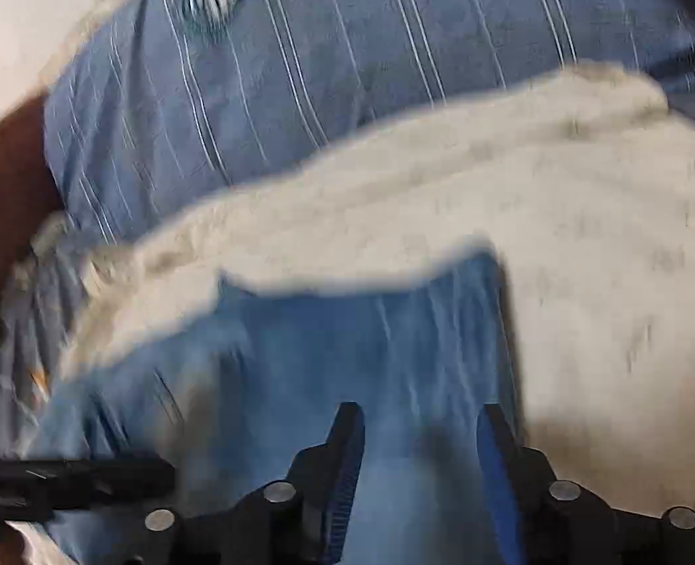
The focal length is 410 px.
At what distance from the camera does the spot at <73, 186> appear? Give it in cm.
65.2 cm
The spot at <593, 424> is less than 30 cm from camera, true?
yes
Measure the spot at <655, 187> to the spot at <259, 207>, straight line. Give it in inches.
16.6 in
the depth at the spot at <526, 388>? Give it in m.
0.155 m
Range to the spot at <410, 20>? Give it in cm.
39.7 cm
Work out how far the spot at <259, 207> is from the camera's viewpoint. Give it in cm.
49.2 cm
